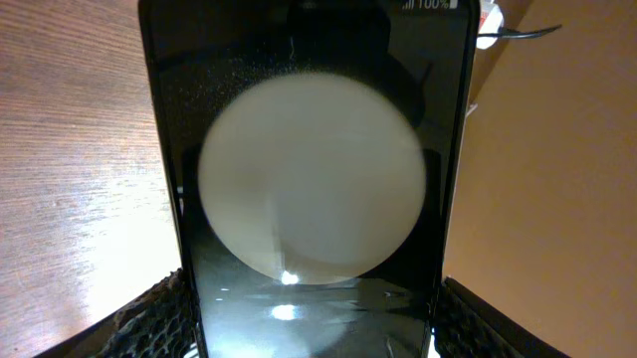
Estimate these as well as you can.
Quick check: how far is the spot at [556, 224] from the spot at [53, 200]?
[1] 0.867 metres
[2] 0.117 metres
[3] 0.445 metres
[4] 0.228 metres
1
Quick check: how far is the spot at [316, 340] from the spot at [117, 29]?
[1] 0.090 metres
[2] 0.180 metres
2
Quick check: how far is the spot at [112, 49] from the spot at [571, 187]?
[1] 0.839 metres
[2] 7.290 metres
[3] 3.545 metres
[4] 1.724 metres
1
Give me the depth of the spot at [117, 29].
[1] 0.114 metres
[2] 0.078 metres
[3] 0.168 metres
3
